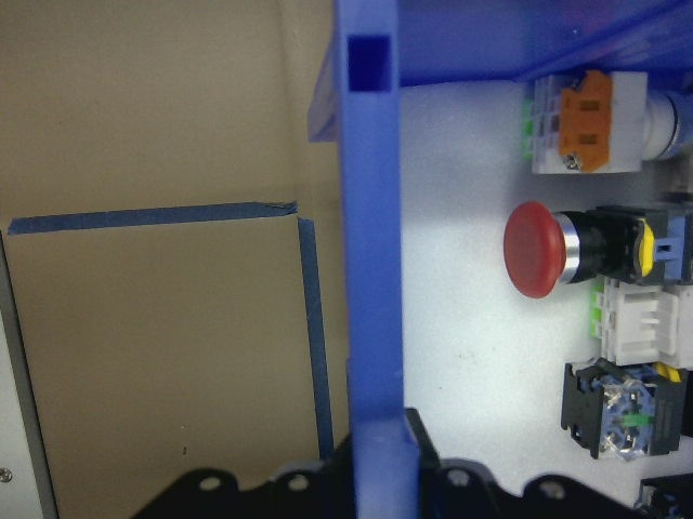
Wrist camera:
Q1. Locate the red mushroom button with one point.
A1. (536,249)

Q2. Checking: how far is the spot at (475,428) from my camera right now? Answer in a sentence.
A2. The spot at (475,428) lies at roughly 13.0 in from the camera.

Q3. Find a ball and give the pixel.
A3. I'd need a view that shows the ball, and this one doesn't.

